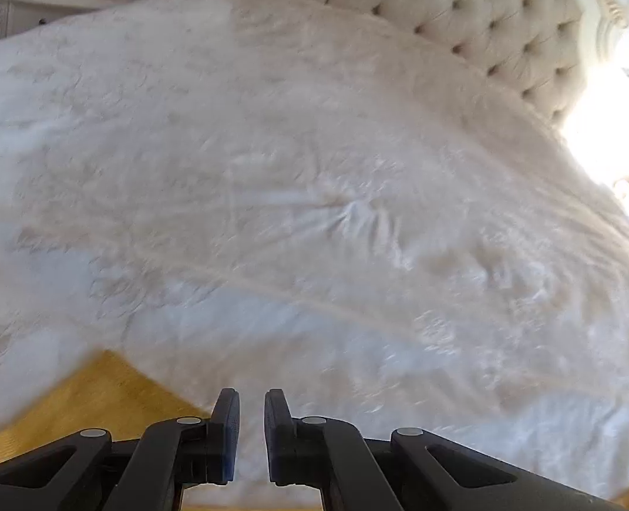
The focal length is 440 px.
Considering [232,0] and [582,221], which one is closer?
[582,221]

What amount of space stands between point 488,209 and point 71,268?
62.7 cm

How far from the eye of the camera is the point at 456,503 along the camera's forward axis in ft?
0.210

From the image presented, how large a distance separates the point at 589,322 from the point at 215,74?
27.15 inches

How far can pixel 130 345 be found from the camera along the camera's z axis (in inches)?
9.99

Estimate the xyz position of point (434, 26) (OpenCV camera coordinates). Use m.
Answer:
(0.450, -0.814, 1.361)

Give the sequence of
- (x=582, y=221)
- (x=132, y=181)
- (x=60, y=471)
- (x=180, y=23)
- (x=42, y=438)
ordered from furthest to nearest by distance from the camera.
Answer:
(x=582, y=221)
(x=180, y=23)
(x=132, y=181)
(x=42, y=438)
(x=60, y=471)

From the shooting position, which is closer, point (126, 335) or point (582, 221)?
point (126, 335)

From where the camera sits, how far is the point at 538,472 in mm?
316

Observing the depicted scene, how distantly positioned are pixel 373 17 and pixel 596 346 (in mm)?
1210

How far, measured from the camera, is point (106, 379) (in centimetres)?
22.8

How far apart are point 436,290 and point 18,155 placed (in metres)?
0.437

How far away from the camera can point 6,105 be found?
1.198 ft

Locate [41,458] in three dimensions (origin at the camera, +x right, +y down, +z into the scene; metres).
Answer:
(-0.055, 0.041, 0.069)

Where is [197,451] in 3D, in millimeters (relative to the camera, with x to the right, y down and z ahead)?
(-26, 44, 89)

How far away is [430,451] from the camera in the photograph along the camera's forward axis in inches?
3.44

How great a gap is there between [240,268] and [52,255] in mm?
147

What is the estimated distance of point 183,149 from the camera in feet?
1.457

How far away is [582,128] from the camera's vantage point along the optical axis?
152.4cm

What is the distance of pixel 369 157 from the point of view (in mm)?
621

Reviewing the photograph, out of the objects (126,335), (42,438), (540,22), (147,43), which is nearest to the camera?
(42,438)

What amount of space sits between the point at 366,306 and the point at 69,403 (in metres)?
0.248

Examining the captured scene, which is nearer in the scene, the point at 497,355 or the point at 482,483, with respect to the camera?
the point at 482,483
